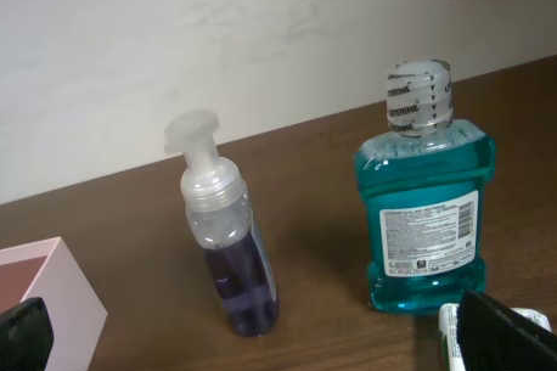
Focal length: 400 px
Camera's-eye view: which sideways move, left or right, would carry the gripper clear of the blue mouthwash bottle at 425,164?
left
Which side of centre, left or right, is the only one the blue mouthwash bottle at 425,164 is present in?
right
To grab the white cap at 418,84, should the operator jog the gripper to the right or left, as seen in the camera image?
right
